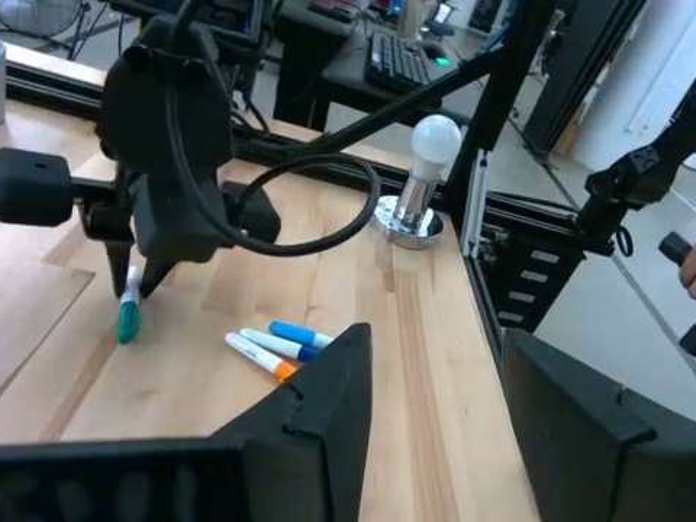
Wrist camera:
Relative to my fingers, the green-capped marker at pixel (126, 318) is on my left.
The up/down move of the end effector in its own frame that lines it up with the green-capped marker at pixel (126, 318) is 9.7 cm down.
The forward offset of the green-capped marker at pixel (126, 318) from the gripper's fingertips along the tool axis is 20.9 cm.
